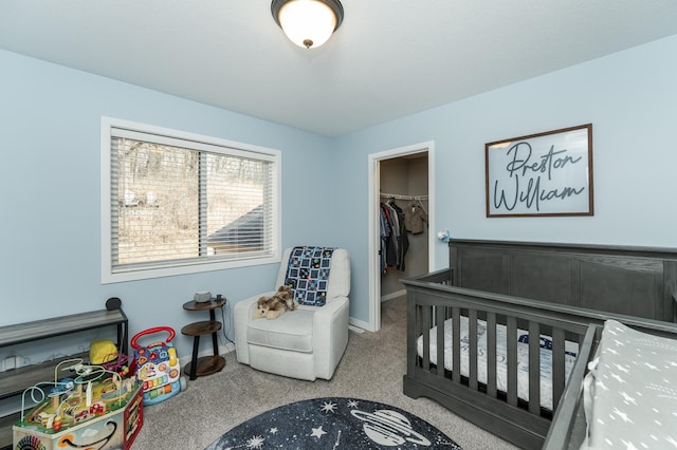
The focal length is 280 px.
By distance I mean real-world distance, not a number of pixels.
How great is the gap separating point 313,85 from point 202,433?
8.09 ft

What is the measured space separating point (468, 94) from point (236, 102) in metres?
2.03

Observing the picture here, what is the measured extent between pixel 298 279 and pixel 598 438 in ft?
8.71

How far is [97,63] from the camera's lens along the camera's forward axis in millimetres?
1931

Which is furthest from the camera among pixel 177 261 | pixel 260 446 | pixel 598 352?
pixel 177 261

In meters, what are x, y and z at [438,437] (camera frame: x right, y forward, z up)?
(0.57, 1.61, -1.21)

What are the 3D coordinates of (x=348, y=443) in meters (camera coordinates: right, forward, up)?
(0.06, 1.57, -1.21)

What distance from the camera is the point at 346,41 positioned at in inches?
66.2

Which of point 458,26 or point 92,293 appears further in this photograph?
point 92,293

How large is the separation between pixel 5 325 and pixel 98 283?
48cm

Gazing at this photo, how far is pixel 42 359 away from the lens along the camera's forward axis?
1866 millimetres

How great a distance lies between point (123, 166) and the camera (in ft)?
7.34

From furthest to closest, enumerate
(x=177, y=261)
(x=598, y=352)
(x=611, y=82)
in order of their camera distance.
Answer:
(x=177, y=261) > (x=611, y=82) > (x=598, y=352)

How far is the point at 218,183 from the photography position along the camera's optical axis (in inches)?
110

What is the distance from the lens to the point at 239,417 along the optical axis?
70.5 inches

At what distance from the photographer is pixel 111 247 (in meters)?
2.15

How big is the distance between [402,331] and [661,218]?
91.2 inches

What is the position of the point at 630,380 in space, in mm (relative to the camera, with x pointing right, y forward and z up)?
(508, 491, -271)

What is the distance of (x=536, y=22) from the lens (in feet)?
5.06

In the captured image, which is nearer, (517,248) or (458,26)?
(458,26)

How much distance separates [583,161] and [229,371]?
3099 mm

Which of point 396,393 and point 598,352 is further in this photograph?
point 396,393

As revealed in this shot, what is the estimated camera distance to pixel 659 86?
169cm
